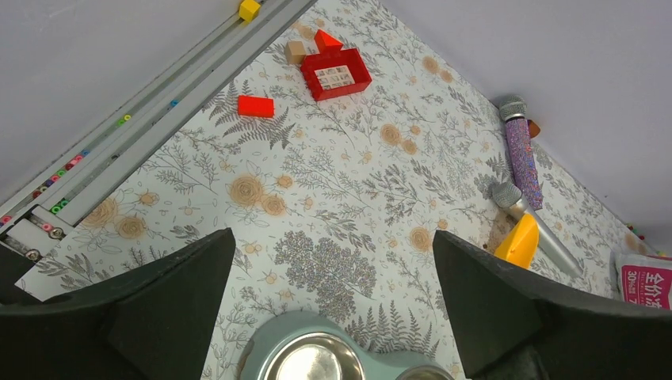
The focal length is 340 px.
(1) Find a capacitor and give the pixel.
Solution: Can't see any capacitor
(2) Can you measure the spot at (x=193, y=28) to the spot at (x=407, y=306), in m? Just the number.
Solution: 0.520
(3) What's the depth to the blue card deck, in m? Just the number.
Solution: Not in frame
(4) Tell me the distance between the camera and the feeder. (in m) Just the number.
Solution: 0.391
